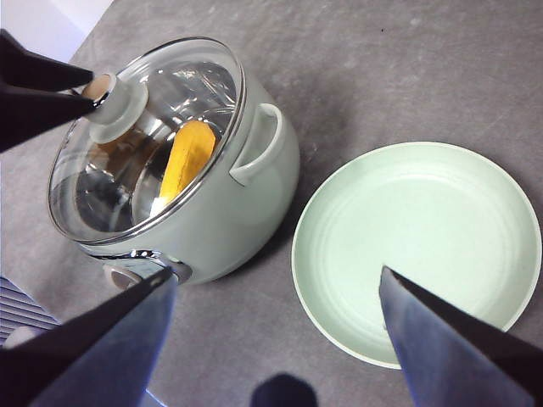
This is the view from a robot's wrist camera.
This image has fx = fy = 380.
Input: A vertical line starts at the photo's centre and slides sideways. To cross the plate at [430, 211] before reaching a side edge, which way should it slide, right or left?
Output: right
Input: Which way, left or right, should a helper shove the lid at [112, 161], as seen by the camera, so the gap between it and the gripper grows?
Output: left
